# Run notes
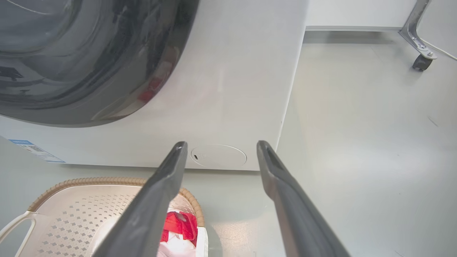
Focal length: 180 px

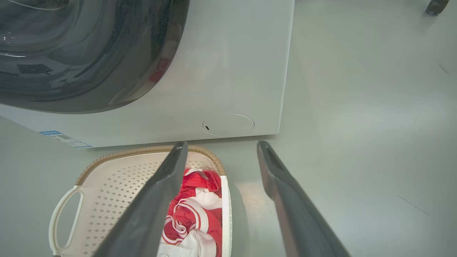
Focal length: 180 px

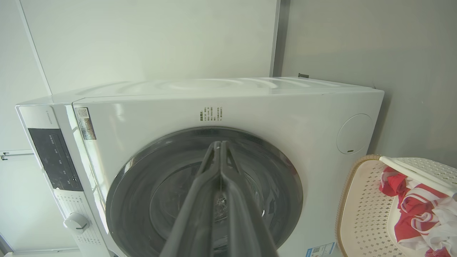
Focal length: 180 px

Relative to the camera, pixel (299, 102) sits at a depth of 41 centimetres.
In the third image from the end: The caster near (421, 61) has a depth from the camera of 60 centimetres.
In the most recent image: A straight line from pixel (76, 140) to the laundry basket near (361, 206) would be 72 centimetres long.
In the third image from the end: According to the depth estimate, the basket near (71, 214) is 32 centimetres from the camera.
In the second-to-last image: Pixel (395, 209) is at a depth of 33 centimetres.
